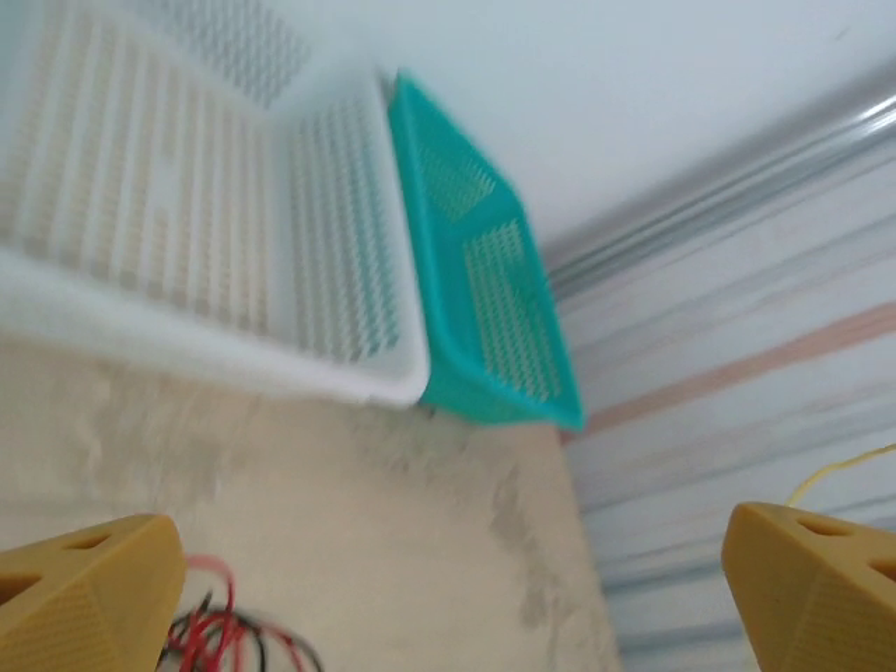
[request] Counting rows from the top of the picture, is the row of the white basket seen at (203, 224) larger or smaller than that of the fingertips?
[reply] Smaller.
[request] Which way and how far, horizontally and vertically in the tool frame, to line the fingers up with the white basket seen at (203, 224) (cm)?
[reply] Left by 17.1 cm, then down by 2.8 cm.
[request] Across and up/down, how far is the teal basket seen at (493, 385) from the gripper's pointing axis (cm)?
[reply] Right by 3.7 cm, then down by 15.4 cm.
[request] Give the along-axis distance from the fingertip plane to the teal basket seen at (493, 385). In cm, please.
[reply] 29.8 cm.
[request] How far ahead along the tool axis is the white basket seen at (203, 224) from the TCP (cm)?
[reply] 30.6 cm.
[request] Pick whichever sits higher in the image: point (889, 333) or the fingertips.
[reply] Point (889, 333).
